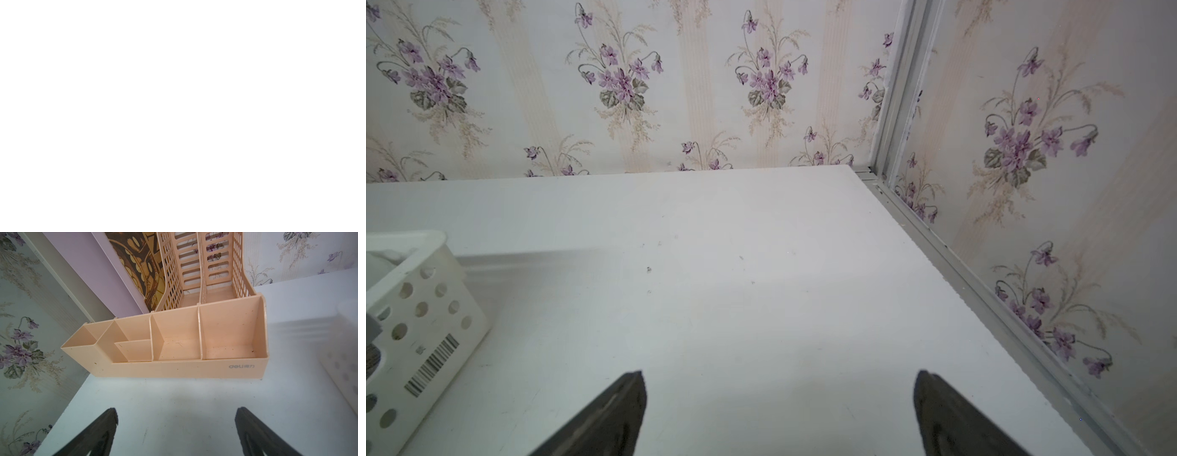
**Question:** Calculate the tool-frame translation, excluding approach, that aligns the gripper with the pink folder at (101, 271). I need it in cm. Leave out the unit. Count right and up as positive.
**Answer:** [-12, +9]

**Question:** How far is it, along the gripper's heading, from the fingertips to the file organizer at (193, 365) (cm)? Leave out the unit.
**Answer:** 9

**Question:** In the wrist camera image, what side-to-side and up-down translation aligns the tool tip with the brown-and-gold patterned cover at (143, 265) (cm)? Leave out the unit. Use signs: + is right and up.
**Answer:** [-7, +10]

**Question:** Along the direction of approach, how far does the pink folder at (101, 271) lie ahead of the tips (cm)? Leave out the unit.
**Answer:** 16

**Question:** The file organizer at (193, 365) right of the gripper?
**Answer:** yes

